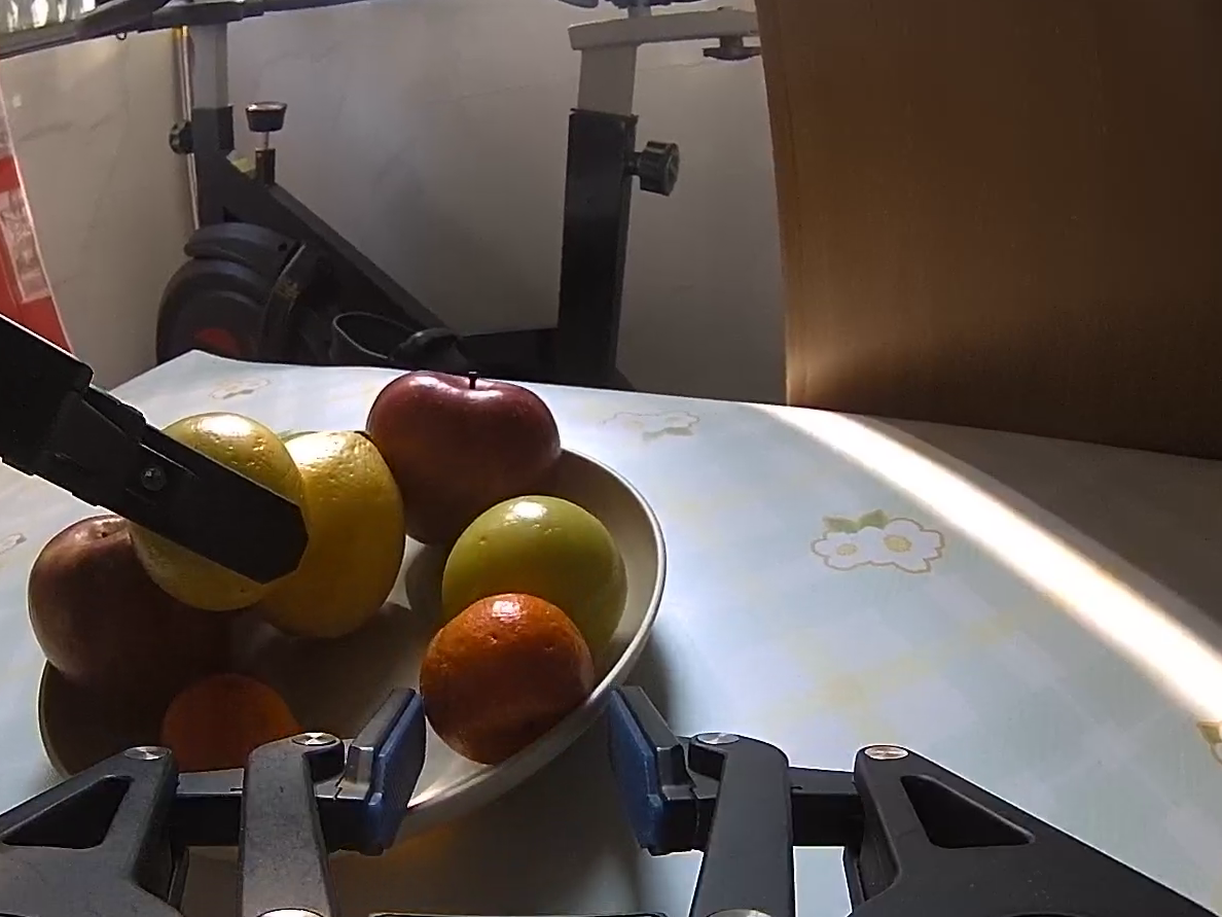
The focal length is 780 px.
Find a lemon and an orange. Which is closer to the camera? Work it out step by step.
Lemon: pixel (344, 577), depth ≈ 21.6 cm
Orange: pixel (503, 670), depth ≈ 14.1 cm
Compare the depths: 14.1 < 21.6
Closer: orange
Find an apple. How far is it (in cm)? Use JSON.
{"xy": [463, 443], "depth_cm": 24.1}
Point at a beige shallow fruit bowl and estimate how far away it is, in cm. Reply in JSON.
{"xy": [332, 684], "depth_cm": 22.1}
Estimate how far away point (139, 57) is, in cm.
112.0
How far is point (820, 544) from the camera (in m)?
0.247
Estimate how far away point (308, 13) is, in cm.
104.4
